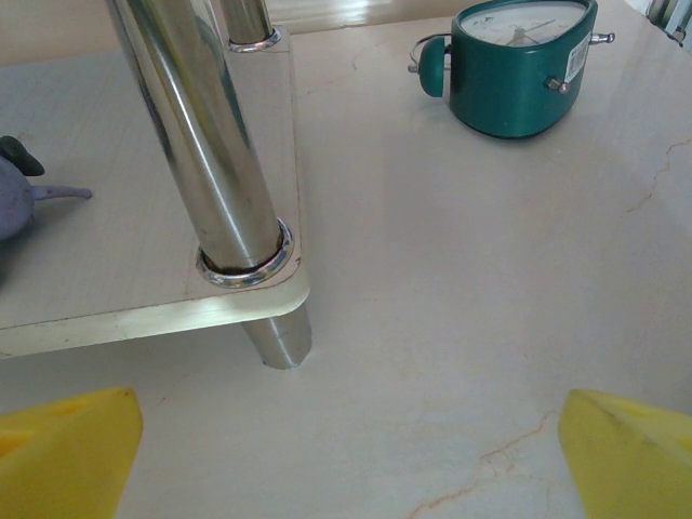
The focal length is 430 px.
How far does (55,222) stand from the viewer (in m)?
0.155

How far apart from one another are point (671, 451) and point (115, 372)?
196mm

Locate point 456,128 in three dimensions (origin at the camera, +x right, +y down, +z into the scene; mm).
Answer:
(73, -86, 276)

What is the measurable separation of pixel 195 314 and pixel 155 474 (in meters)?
0.073

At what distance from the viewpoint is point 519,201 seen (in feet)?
0.748

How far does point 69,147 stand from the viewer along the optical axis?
0.188m

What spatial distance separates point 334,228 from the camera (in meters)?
0.229

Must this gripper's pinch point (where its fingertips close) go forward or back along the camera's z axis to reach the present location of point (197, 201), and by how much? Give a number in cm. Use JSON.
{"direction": "forward", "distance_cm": 1.8}

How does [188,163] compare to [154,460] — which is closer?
[188,163]

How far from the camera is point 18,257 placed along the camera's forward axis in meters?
0.144

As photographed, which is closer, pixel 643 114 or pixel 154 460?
pixel 154 460

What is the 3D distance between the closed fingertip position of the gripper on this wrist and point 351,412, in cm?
7.5

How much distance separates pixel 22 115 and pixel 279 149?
14.6 centimetres

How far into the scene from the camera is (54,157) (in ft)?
0.604

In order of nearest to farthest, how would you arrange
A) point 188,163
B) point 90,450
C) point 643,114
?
1. point 90,450
2. point 188,163
3. point 643,114

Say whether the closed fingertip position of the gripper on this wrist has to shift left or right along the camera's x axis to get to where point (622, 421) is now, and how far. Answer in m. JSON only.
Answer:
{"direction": "right", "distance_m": 0.048}

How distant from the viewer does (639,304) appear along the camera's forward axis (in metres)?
0.181

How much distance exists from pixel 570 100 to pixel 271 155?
0.645ft

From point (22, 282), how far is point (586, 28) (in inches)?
11.41

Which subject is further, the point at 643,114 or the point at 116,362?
the point at 643,114

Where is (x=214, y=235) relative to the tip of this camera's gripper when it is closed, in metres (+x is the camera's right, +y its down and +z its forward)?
(-0.038, -0.041, 0.026)

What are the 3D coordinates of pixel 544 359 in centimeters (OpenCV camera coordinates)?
(8.1, 4.0, 17.0)

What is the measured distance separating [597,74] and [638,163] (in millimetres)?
103

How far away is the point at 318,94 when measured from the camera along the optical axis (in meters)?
0.321

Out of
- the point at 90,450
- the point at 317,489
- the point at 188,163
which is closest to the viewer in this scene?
the point at 90,450

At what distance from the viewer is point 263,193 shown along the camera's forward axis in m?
0.118

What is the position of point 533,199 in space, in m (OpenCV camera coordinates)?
(0.102, -0.032, 0.228)
